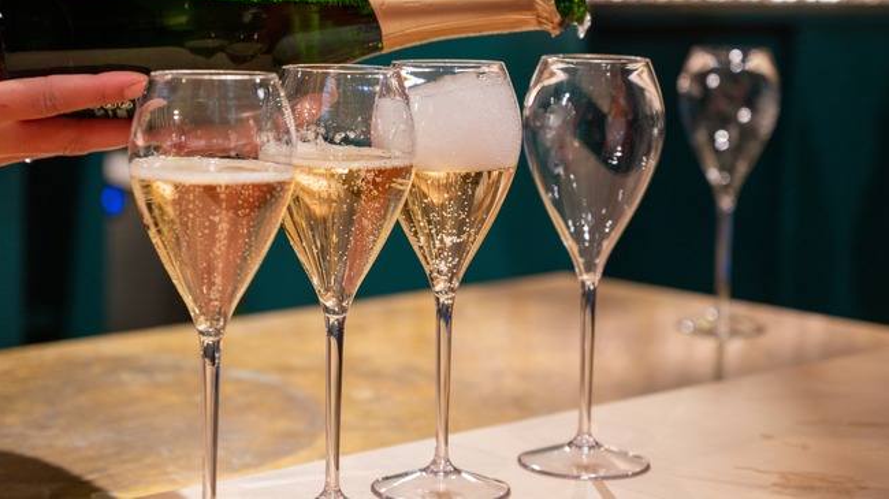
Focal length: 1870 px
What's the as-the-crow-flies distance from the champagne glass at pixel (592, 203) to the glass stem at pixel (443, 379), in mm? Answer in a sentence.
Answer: The champagne glass at pixel (592, 203) and the glass stem at pixel (443, 379) sit about 124 millimeters from each other.
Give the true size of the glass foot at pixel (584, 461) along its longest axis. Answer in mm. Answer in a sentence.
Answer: The span of the glass foot at pixel (584, 461) along its longest direction is 66 millimeters.
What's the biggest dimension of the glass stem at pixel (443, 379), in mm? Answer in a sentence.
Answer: At full length, the glass stem at pixel (443, 379) measures close to 87 millimeters.
